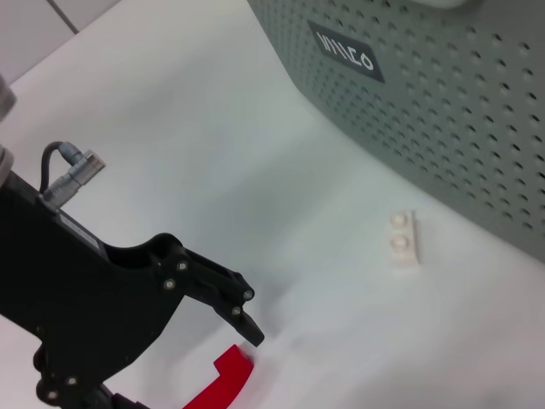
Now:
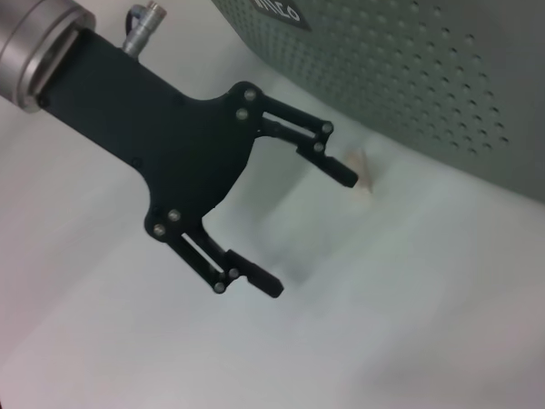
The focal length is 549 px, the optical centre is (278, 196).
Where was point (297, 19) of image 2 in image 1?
[370, 68]
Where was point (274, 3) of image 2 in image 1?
[347, 48]
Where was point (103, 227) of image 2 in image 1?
hidden
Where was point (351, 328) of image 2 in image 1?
out of view
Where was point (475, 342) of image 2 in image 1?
out of view
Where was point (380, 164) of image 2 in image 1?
[431, 232]
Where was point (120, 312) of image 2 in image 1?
hidden
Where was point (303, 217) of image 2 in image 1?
[340, 279]
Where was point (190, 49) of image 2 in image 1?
[233, 80]
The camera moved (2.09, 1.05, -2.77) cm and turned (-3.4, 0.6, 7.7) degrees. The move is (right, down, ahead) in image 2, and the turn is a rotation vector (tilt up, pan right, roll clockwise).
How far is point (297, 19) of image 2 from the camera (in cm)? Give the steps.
Same point in image 1: (370, 68)
Lens distortion: small
Corrected for the turn = (370, 68) rotated by (3.4, -0.6, -7.7) degrees = (345, 22)
Disparity in x = 345 - 297 = 48 px
Pixels from centre = 345 - 278 = 67 px
Depth = (focal length * move right - pixels from centre * move ahead) / disparity = (549 * 2.09 - 67 * (-2.77)) / 48 = (1147.41 - (-185.59)) / 48 = 1333 / 48 = 27.8 cm
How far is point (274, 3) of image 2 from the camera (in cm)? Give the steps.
Same point in image 1: (347, 48)
Lens distortion: small
Corrected for the turn = (347, 48) rotated by (3.4, -0.6, -7.7) degrees = (319, 5)
Disparity in x = 319 - 274 = 45 px
Pixels from centre = 319 - 278 = 41 px
Depth = (focal length * move right - pixels from centre * move ahead) / disparity = (549 * 2.09 - 41 * (-2.77)) / 45 = (1147.41 - (-113.57)) / 45 = 1260.98 / 45 = 28.0 cm
